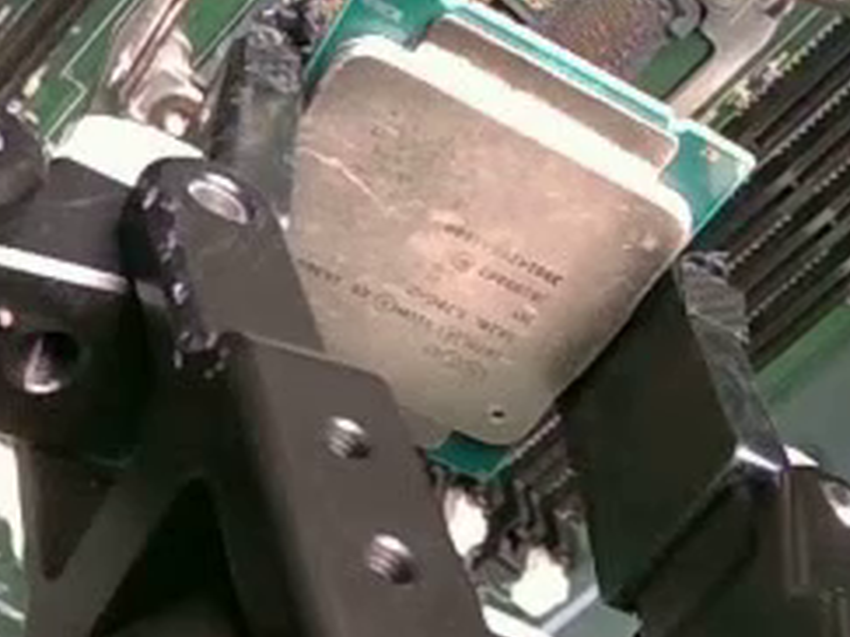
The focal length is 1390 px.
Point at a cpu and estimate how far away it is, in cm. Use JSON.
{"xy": [494, 253], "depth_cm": 14.2}
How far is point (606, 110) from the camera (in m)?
0.138
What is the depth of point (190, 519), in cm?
9.5
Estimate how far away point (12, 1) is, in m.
0.201
